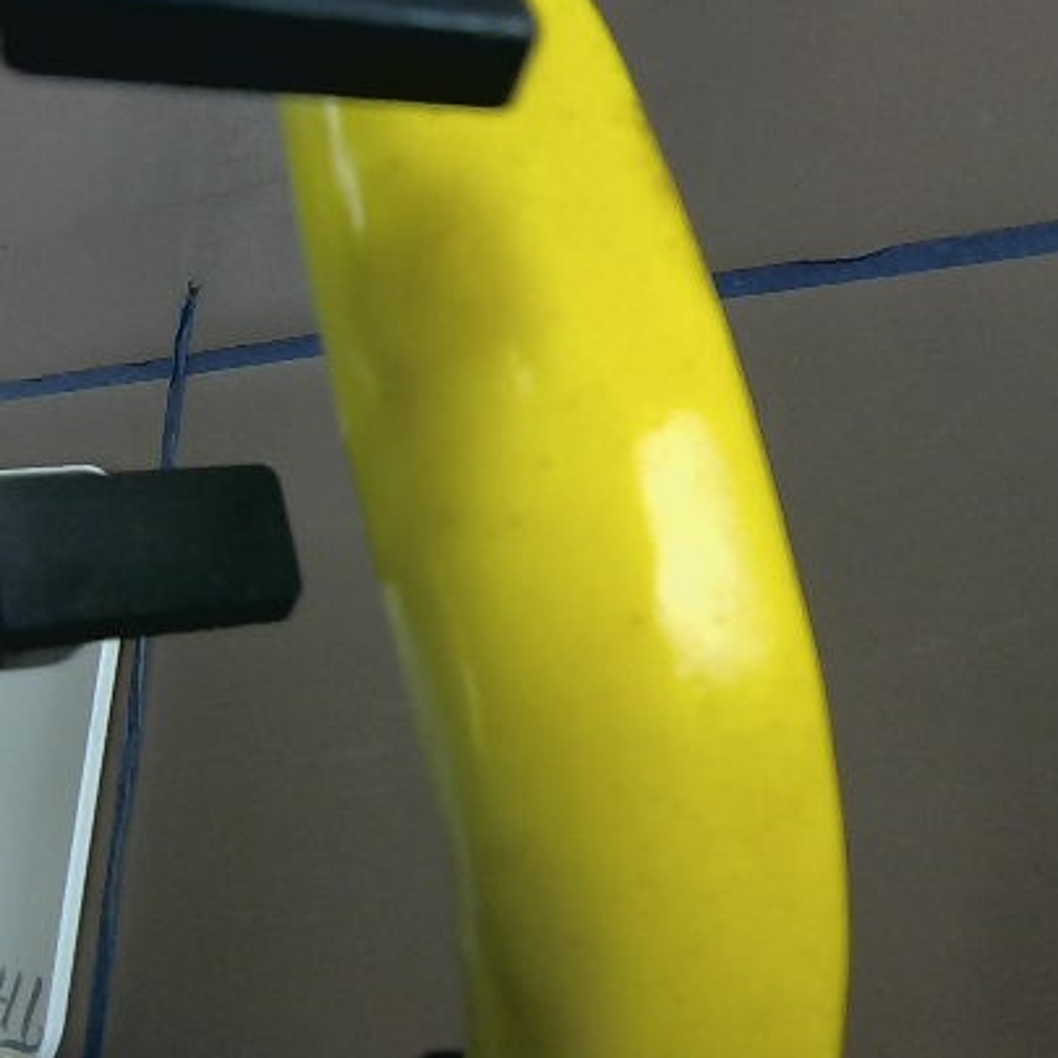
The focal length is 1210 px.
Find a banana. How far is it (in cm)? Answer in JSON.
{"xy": [549, 429], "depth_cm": 11.2}
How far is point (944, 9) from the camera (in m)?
0.393
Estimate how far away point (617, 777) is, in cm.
10.8
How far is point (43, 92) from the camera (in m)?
0.653
